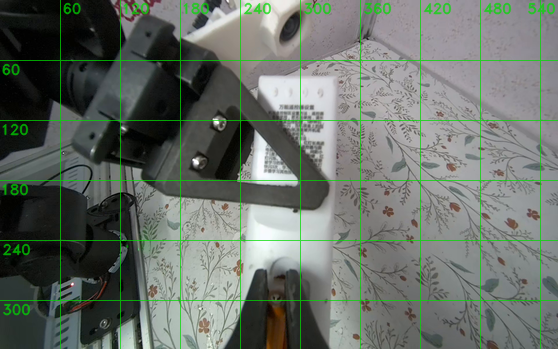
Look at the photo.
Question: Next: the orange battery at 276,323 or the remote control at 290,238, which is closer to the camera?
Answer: The orange battery, by the look of it.

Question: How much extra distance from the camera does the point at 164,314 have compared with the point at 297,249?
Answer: Roughly 16.7 centimeters.

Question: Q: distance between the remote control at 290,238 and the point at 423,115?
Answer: Somewhere around 45.9 centimeters.

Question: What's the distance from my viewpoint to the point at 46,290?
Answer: About 29.6 centimeters from the camera.

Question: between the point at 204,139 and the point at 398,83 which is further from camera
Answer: The point at 398,83 is more distant.

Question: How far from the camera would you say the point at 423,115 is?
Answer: 41.5 centimeters, roughly.

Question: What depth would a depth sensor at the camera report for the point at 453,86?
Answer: Estimated at 45.4 centimeters.

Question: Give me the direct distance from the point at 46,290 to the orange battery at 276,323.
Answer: Estimated: 42.5 centimeters.

